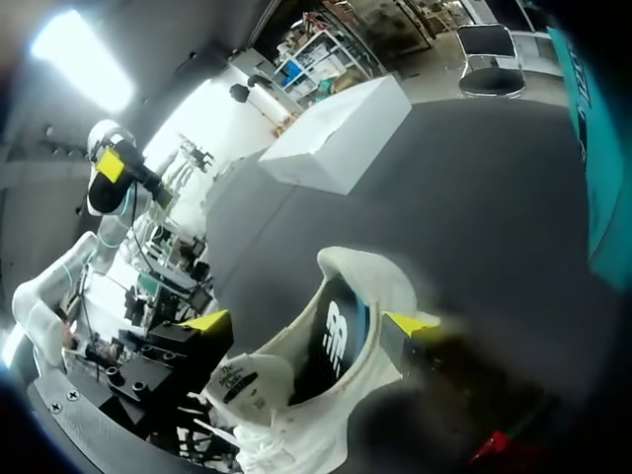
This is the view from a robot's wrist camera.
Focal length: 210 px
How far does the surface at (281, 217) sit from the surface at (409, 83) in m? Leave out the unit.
3.25
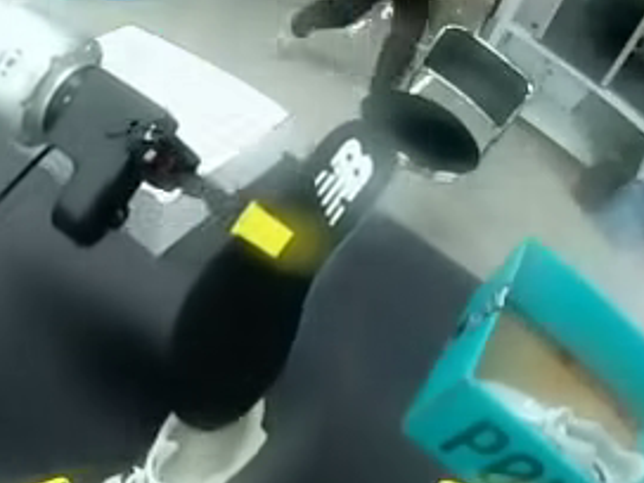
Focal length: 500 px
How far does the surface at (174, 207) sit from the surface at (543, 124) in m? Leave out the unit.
2.65
